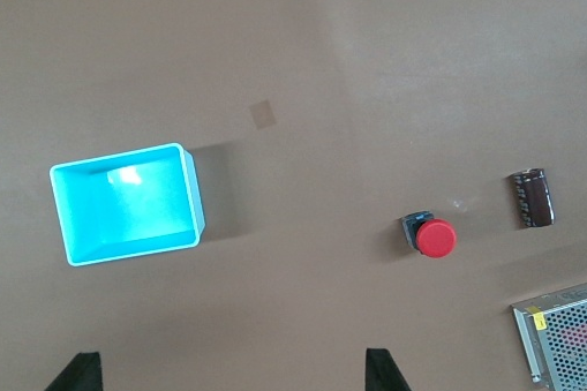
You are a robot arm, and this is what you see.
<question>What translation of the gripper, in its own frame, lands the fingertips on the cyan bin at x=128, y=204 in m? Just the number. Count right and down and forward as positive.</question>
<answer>-0.15, -0.01, 0.37</answer>
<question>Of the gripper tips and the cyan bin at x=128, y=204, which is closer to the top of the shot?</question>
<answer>the cyan bin at x=128, y=204</answer>
